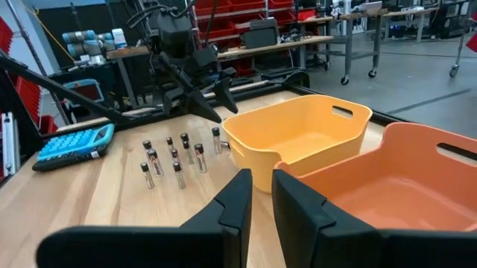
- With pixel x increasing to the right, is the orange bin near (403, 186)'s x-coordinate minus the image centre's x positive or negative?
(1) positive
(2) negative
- 1
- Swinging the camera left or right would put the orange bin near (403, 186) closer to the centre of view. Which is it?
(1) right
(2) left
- 1
